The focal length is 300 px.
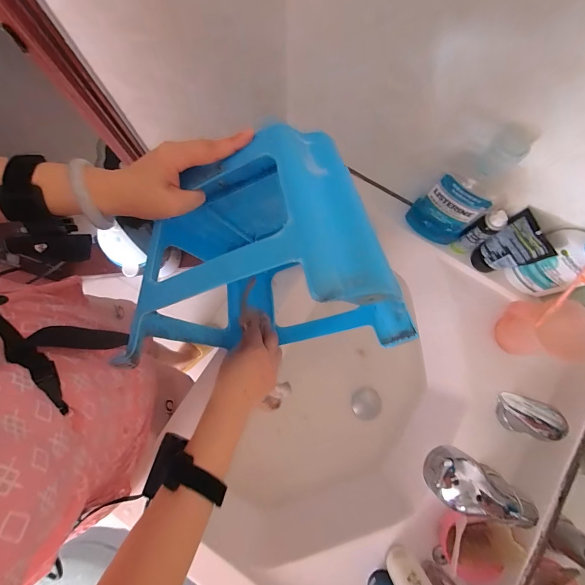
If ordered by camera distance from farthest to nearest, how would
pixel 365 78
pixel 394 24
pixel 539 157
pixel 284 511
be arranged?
pixel 284 511 → pixel 365 78 → pixel 539 157 → pixel 394 24

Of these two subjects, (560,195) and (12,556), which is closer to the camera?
(12,556)

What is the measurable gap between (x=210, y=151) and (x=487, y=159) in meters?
0.318

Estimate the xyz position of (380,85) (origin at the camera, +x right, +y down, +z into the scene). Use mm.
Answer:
(109, -257, 378)

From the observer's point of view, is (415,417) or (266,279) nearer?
(266,279)

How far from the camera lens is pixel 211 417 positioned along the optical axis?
369 millimetres

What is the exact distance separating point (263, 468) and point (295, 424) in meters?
0.102

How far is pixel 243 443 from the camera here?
62.2 centimetres

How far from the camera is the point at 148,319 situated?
1.140 ft

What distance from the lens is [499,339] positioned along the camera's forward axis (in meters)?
0.504

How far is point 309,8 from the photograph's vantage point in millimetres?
376

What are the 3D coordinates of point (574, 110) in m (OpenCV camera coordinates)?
(0.278, -0.180, 0.301)

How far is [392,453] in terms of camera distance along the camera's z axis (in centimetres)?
55.5

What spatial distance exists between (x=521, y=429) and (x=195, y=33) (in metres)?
0.738

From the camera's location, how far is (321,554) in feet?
1.507

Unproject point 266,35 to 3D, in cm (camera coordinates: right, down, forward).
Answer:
(-3.4, -33.6, 39.7)

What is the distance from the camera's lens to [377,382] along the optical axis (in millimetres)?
630

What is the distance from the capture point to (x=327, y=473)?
573 millimetres

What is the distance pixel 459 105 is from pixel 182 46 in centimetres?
36.6

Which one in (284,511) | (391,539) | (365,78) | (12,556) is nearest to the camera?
(12,556)

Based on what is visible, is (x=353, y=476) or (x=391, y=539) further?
(x=353, y=476)

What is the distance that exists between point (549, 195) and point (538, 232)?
2.02 inches

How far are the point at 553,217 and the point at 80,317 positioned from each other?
2.121ft
